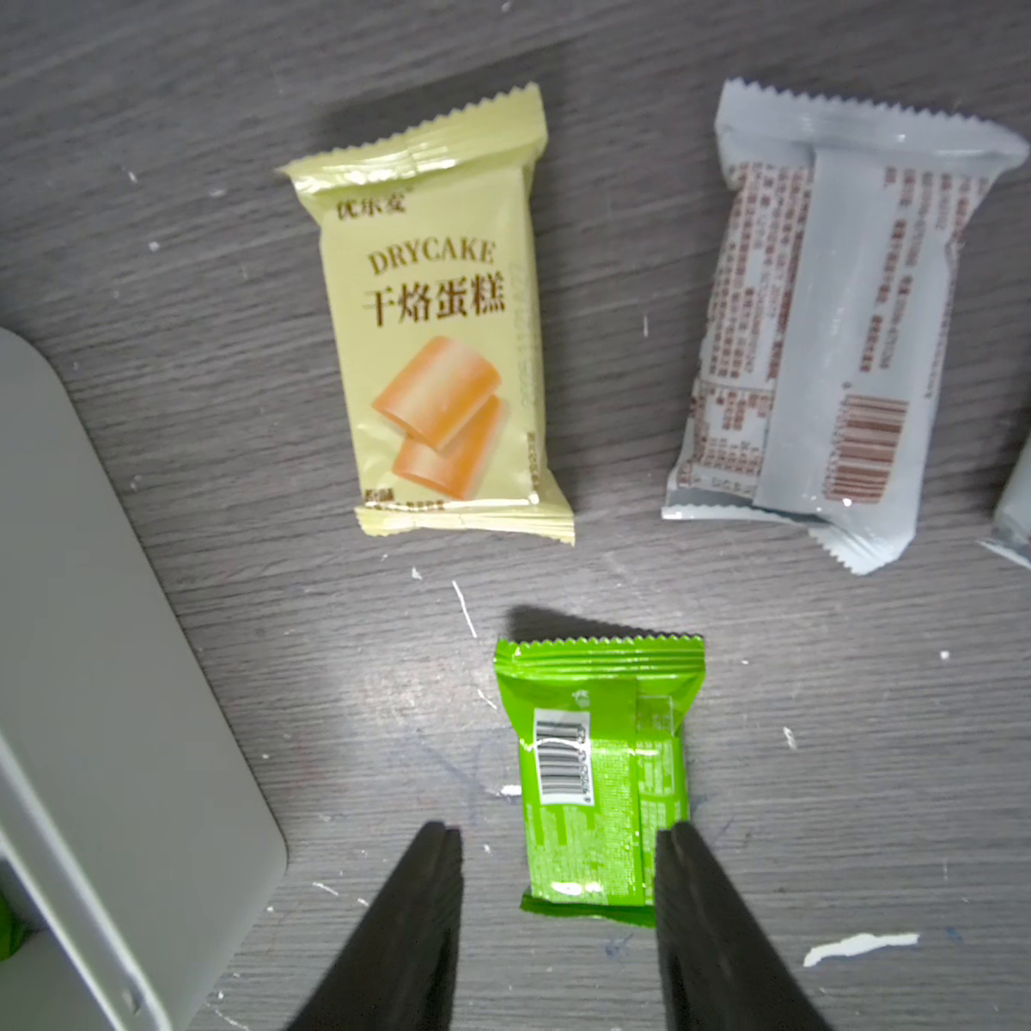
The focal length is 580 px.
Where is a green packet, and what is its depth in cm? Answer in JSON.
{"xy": [594, 699], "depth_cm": 15.1}
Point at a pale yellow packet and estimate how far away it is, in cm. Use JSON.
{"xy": [417, 202], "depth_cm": 11.8}
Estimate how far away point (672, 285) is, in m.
0.129
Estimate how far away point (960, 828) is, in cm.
15.8
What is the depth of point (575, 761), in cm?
15.1
